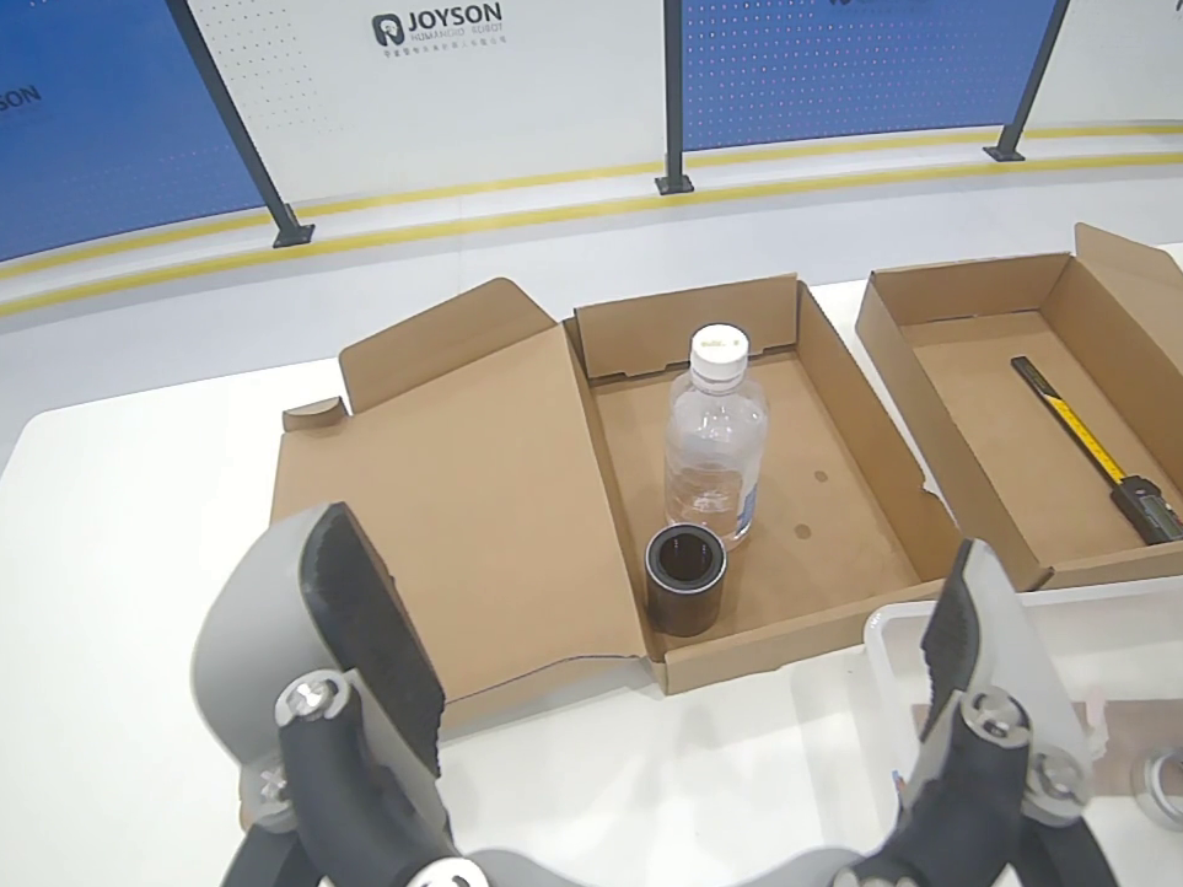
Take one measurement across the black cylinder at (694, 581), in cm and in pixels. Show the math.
Physical size: about 4.7 cm
Endpoints: (648, 581), (725, 581)
Size in the image = 725 - 648 = 77 px
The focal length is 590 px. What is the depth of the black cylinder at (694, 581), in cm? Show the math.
Distance = focal length * physical size / size in the image = 590 * 4.7 / 77 = 36.0 cm
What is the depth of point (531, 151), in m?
2.182
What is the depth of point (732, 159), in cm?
236.9
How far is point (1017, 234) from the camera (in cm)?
212.1
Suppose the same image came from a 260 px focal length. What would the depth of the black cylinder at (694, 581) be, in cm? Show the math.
Distance = focal length * physical size / size in the image = 260 * 4.7 / 77 = 15.9 cm
